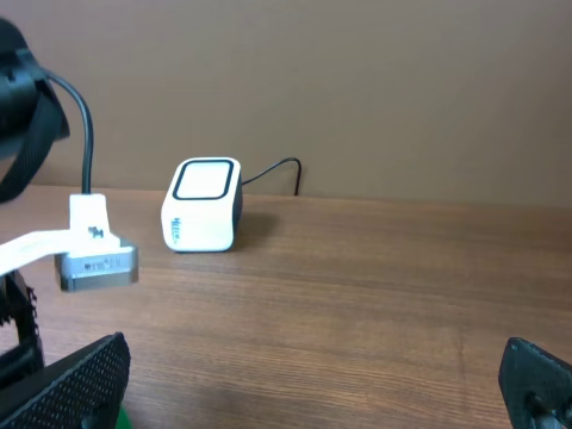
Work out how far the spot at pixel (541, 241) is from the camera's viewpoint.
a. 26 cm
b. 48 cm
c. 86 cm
b.
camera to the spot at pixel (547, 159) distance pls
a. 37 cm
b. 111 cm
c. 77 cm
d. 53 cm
d.
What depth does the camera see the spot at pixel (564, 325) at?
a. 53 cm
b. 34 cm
b.
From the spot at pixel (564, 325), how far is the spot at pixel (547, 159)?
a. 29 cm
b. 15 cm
a.
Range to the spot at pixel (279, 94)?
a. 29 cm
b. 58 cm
b.
